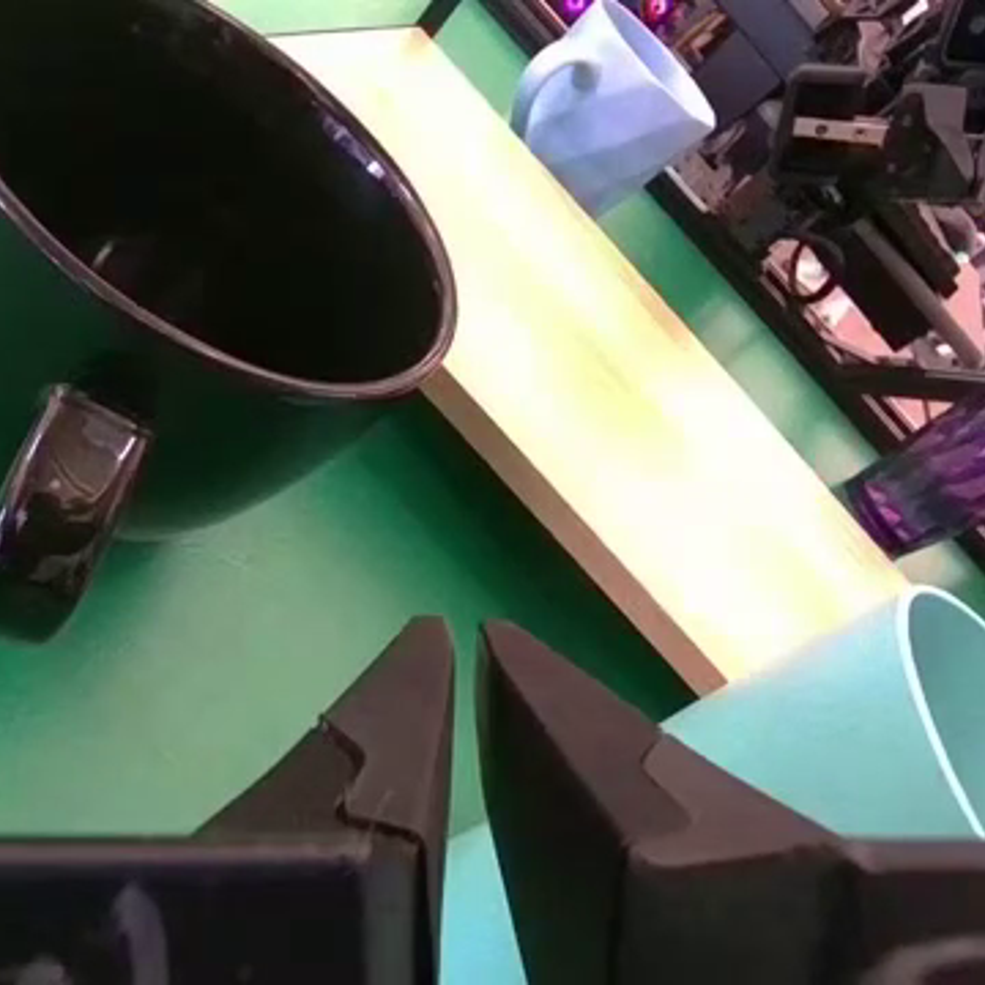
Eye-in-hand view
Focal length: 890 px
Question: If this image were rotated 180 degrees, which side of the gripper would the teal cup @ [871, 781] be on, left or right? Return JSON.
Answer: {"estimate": "left"}

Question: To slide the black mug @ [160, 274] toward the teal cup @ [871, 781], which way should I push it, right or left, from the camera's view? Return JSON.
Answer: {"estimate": "right"}

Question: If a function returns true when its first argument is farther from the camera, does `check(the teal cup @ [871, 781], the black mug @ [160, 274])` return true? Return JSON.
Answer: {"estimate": "no"}

